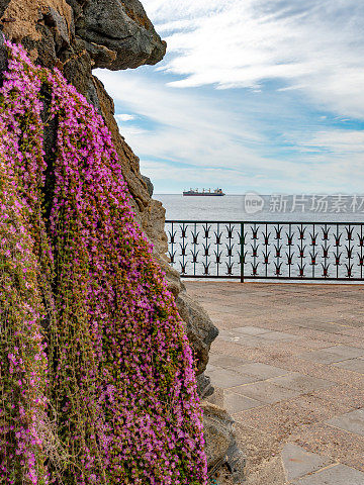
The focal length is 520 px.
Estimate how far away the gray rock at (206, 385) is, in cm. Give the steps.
Endpoints: (198, 374), (208, 396)
True size: about 16.8 cm
Size in the image = sqrt((208 - 198)^2 + (396 - 374)^2) = 24 px
Distance from the camera = focal length * true size / size in the image = 520 * 16.8 / 24 = 364.0 cm
